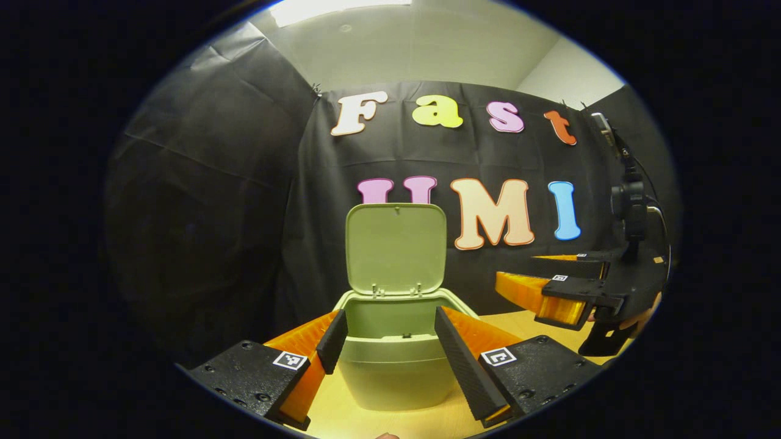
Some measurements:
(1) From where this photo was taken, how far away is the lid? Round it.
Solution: Close to 14 in.
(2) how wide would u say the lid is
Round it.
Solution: Best guess: 8 in.
